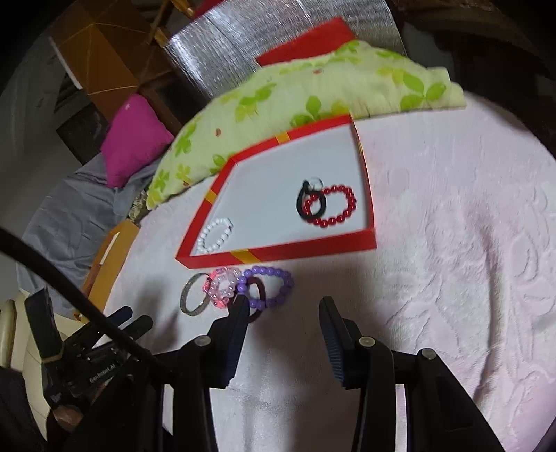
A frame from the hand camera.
Prompt: Which sits in front relative to the camera, the spot at x=129, y=107 or the spot at x=327, y=176?
Response: the spot at x=327, y=176

Prompt: Report the depth value at the spot at x=378, y=197. Give it in centimeters. No need to be exact. Say it as you would aloud.
Response: twenty-two centimetres

Prompt: Roughly how far is the spot at x=206, y=168 from the spot at x=378, y=197 in the actual scene? Give it in centimeters. No need to be exact. Say it as you would aloud.
Response: forty-one centimetres

Prompt: The spot at x=352, y=182 or the spot at x=369, y=142, which one's closer?
Response: the spot at x=352, y=182

Prompt: Would you say the spot at x=206, y=168 lies more than 30 centimetres from where the camera is? (yes/no)
Response: yes

Prompt: Work out how far the spot at x=318, y=123 is from the camera's viewpoint. Give it in centimeters. No need to be exact. Say it as you would aloud.
Response: thirty-five centimetres

Prompt: Roughly how far is the spot at x=369, y=142 from the spot at x=318, y=123 in the actual scene? Give it in centimeters. No need to be exact. Say it as you would aloud.
Response: eleven centimetres

